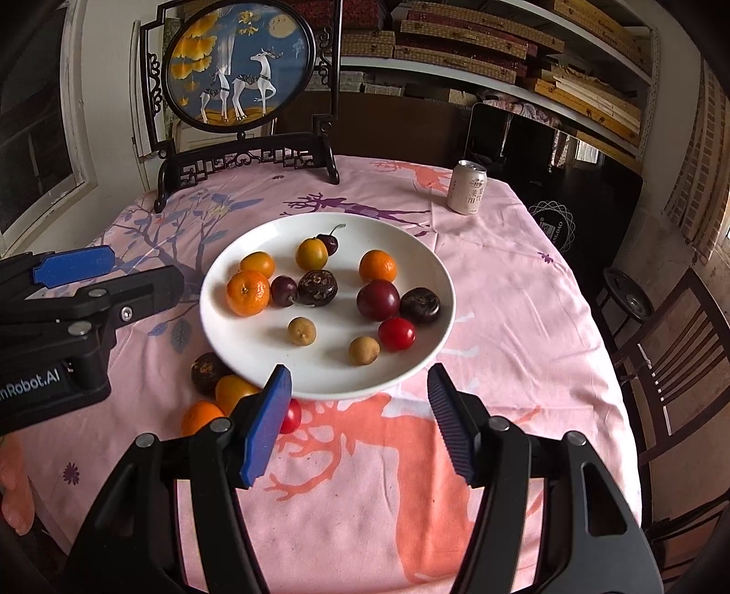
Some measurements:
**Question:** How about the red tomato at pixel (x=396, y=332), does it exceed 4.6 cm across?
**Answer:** no

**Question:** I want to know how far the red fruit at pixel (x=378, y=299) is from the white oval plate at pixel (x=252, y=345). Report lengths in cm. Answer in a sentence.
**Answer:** Going straight from the red fruit at pixel (x=378, y=299) to the white oval plate at pixel (x=252, y=345) covers 12.3 cm.

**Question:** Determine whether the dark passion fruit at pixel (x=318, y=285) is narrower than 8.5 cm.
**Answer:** yes

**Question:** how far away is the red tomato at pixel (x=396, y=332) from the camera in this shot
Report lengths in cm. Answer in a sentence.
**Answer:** The red tomato at pixel (x=396, y=332) is at a depth of 23.6 cm.

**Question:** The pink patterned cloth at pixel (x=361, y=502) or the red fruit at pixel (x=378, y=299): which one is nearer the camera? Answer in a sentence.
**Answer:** Between the pink patterned cloth at pixel (x=361, y=502) and the red fruit at pixel (x=378, y=299), the one closer to the camera is the pink patterned cloth.

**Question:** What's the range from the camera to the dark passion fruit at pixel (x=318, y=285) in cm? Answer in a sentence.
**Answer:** In camera coordinates, the dark passion fruit at pixel (x=318, y=285) has a depth of 27.3 cm.

